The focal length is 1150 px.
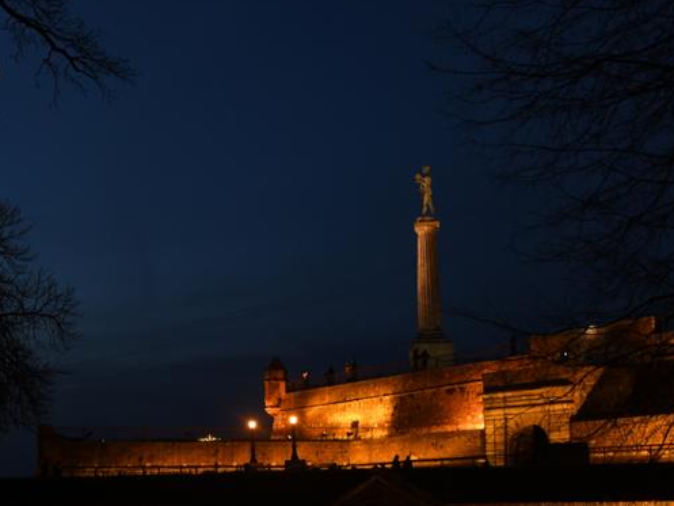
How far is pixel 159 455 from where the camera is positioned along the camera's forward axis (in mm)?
31684

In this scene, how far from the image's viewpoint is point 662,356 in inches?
354

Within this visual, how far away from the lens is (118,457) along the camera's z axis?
3162 cm

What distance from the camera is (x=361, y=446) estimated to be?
31998 mm

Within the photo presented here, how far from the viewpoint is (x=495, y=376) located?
32.4m

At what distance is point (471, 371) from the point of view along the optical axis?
35.6 metres

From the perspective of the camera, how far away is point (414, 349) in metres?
44.7

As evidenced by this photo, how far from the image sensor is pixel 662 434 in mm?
24652
